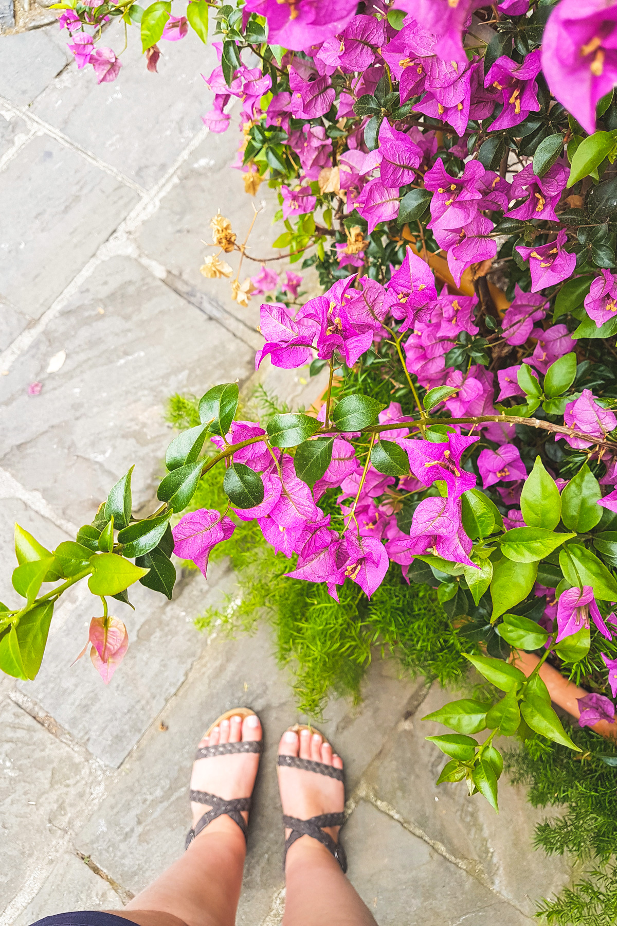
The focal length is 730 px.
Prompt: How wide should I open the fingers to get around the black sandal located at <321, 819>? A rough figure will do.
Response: 3 inches

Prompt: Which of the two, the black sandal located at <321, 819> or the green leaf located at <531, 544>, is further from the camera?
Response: The black sandal

